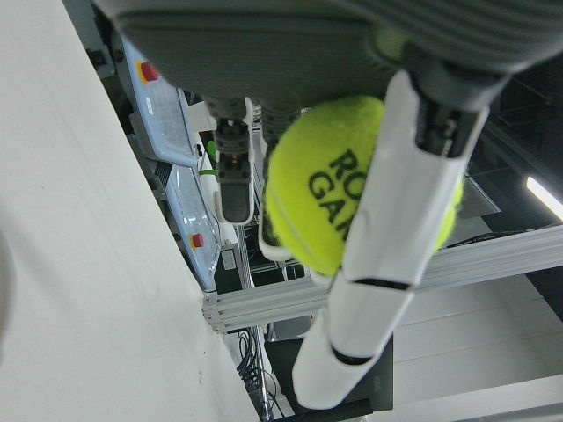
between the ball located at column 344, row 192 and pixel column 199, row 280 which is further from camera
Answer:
Looks like pixel column 199, row 280.
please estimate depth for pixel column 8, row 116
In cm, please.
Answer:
That's 32.1 centimetres.
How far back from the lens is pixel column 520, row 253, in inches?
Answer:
24.1 inches.
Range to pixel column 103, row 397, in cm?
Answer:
About 36.5 centimetres from the camera.
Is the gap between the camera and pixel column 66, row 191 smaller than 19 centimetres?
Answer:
no
